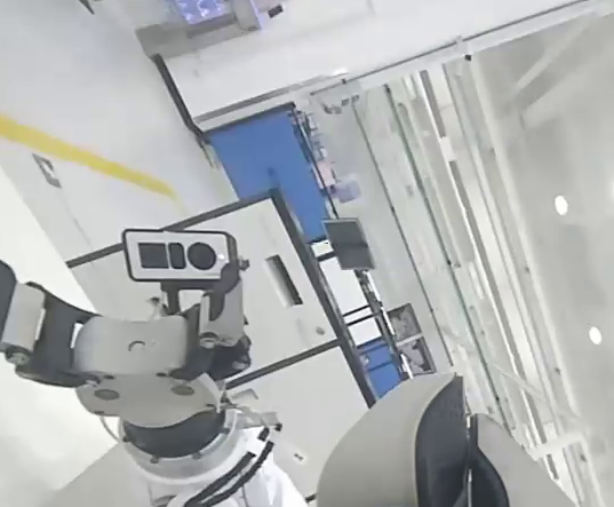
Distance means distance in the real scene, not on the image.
Between the spot at (495, 179) and the spot at (39, 18), how far is it?
Answer: 3.45 metres
Does the spot at (39, 18) or the spot at (183, 86) sit farther from the camera?
Answer: the spot at (183, 86)
Guess how far the spot at (495, 179) is from the lens.
Answer: 4.94 metres
Tell me whether the spot at (229, 152) is closer to the camera than the spot at (559, 196). (Y/N)
Answer: N
depth from camera for the spot at (162, 387)
Answer: 0.34 metres
If I'm looking through this camera, how far away is the spot at (162, 179)?
Answer: 3.53 metres
